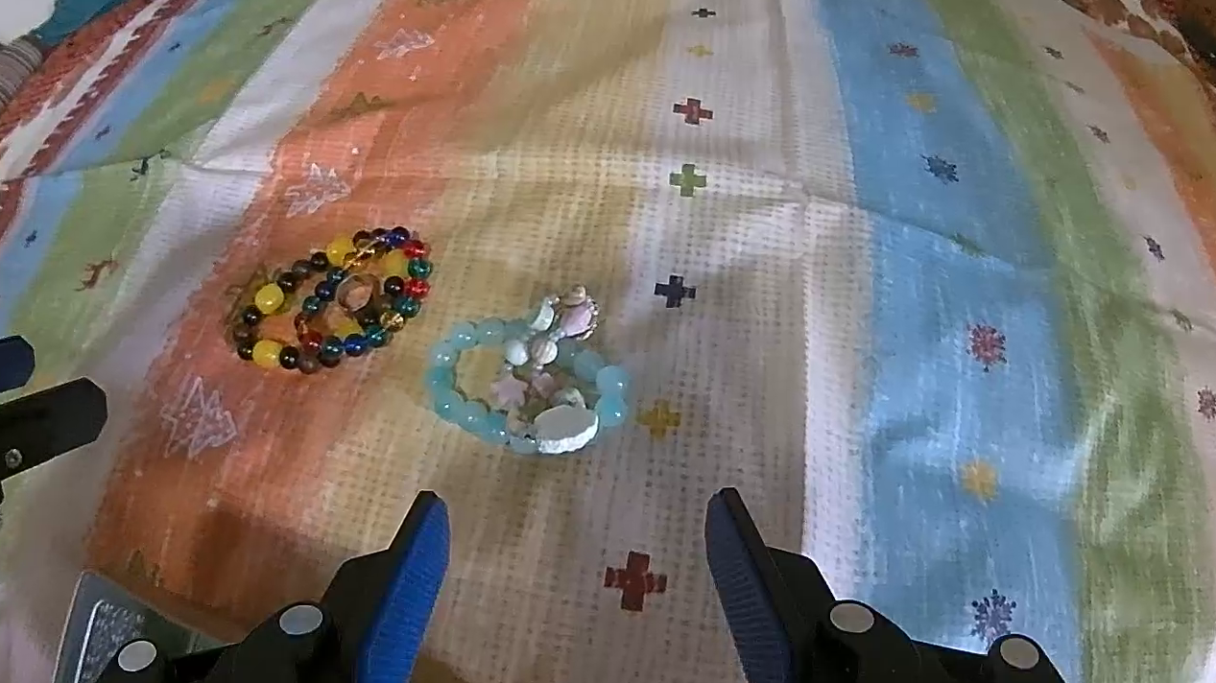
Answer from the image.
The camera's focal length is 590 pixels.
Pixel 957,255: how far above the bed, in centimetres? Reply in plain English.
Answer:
Its height is 0.0 cm.
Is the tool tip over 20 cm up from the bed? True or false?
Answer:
false
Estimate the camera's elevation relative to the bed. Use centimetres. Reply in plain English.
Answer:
The camera is at 19.7 cm.
